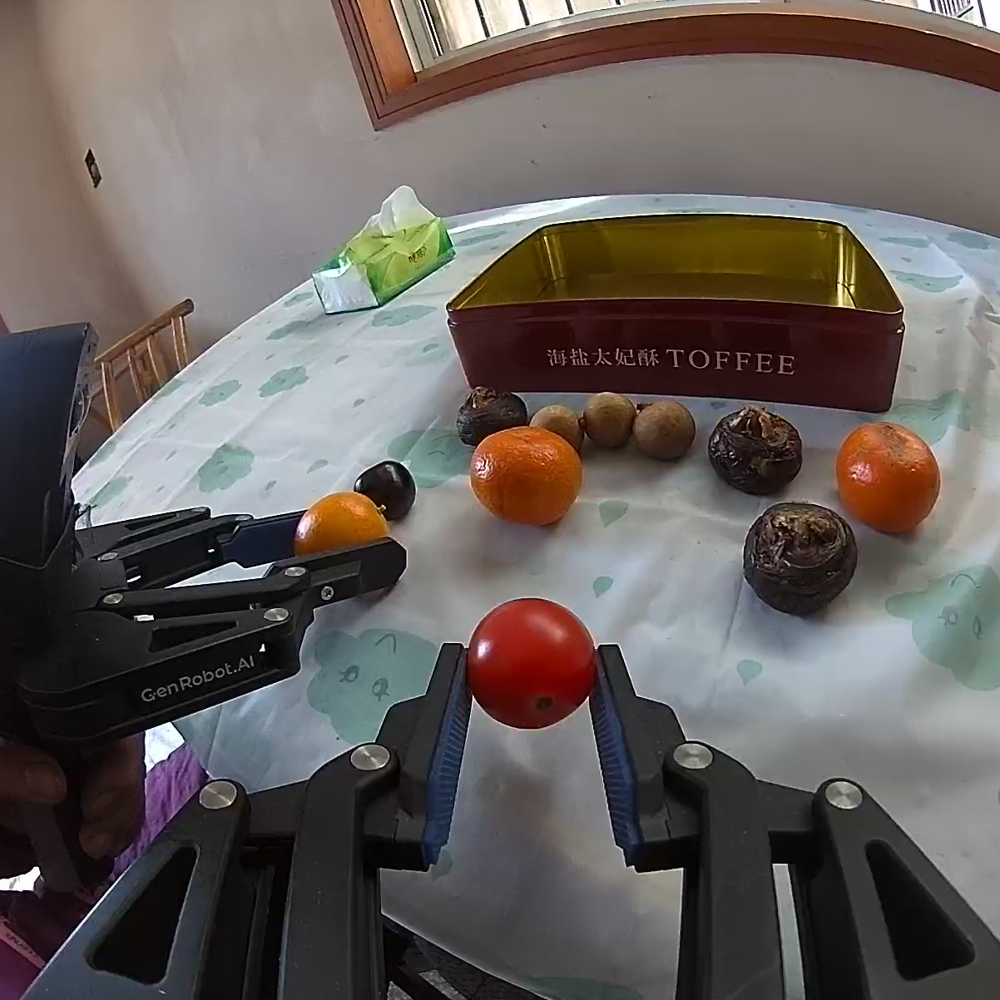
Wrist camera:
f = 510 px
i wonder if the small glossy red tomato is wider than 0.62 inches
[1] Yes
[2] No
[1] Yes
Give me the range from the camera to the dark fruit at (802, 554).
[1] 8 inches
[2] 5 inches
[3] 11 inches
[2] 5 inches
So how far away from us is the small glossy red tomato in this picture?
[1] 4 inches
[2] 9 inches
[1] 4 inches
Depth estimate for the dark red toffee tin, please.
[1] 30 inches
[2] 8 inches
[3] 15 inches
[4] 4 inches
[2] 8 inches
